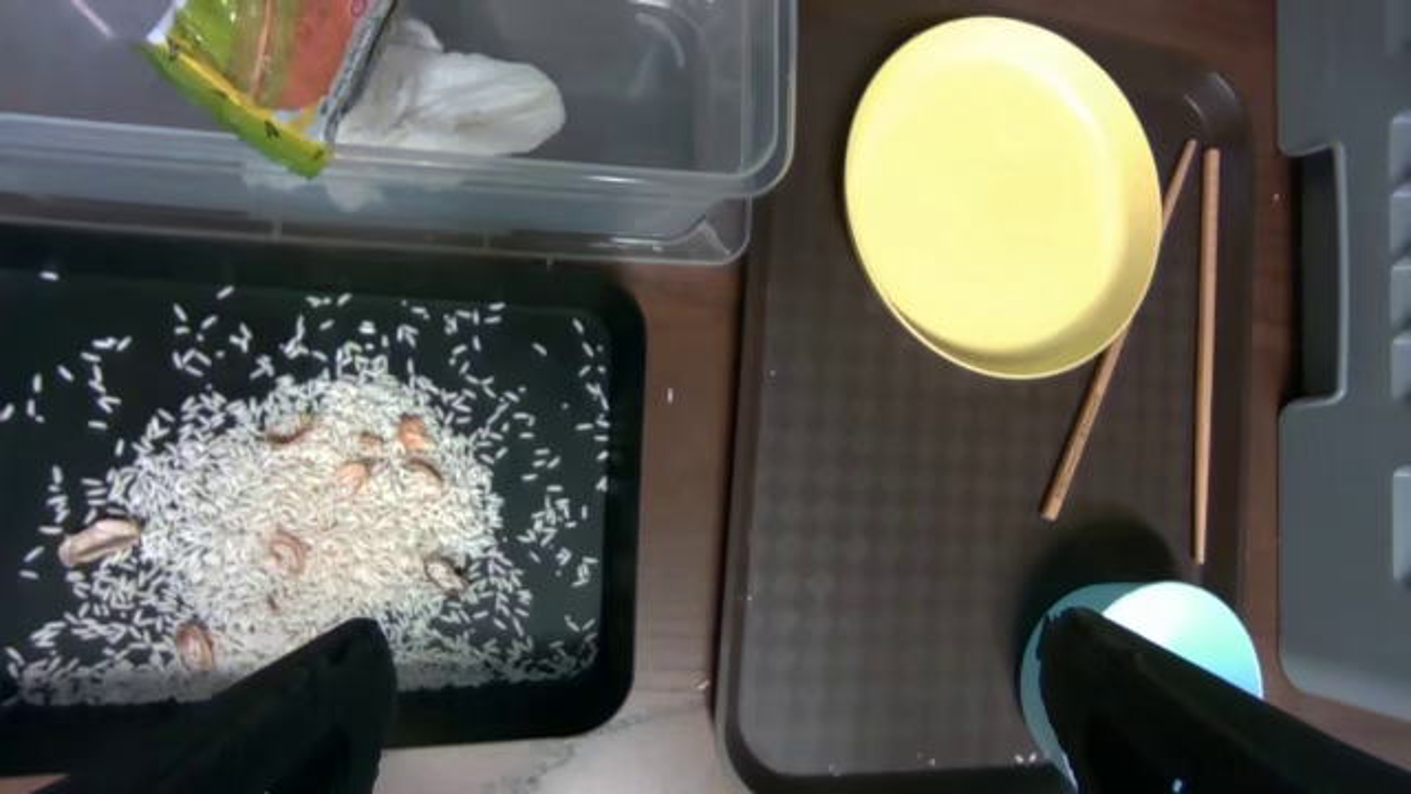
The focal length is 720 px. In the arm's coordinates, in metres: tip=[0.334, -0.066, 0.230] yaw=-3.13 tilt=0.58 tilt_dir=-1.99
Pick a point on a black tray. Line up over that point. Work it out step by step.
Black tray: at (898, 563)
Spot straight below the gripper: (570, 503)
Offset right in the image ≈ 0.163 m
Offset up in the image ≈ -0.032 m
Image right, in the arm's axes = (cos(yaw), sin(yaw)) = (cos(-3.13), sin(-3.13)) = (-1.000, -0.012)
Image up, in the arm's axes = (-sin(yaw), cos(yaw)) = (0.012, -1.000)
Move = offset right · image right + offset up · image up = 0.163 · (-1.000, -0.012) + (-0.032) · (0.012, -1.000) = (-0.163, 0.030) m
Goal = tip + move = (0.334, -0.066) + (-0.163, 0.030) = (0.171, -0.036) m
Distance to move = √((-0.163)² + 0.030²) = 0.166 m
Already lined up (within 0.02 m)? 0.166 ≥ 0.02, so no
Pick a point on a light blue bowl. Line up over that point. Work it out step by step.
Light blue bowl: at (1173, 614)
Spot straight below the gripper: (570, 503)
Offset right in the image ≈ 0.310 m
Offset up in the image ≈ -0.060 m
Image right, in the arm's axes = (cos(yaw), sin(yaw)) = (cos(-3.13), sin(-3.13)) = (-1.000, -0.012)
Image up, in the arm's axes = (-sin(yaw), cos(yaw)) = (0.012, -1.000)
Move = offset right · image right + offset up · image up = 0.310 · (-1.000, -0.012) + (-0.060) · (0.012, -1.000) = (-0.311, 0.056) m
Goal = tip + move = (0.334, -0.066) + (-0.311, 0.056) = (0.023, -0.010) m
Distance to move = √((-0.311)² + 0.056²) = 0.316 m
Already lined up (within 0.02 m)? 0.316 ≥ 0.02, so no
